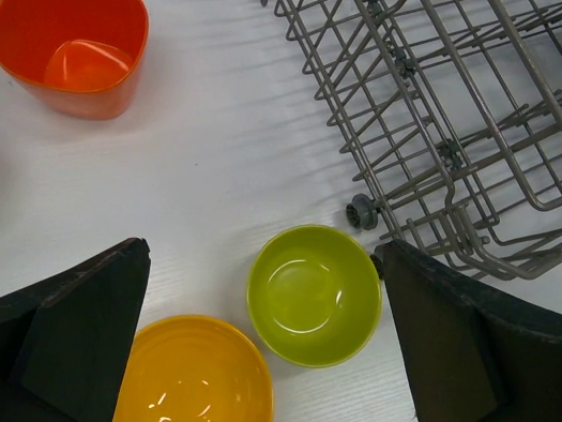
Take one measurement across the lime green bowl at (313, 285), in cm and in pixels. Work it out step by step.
True span ≈ 11.2 cm
Edge pixels: (314, 225), (314, 366)
Span in pixels = 366 - 225 = 141 px
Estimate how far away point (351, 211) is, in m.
0.407
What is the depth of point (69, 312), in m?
0.094
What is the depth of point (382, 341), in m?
0.384
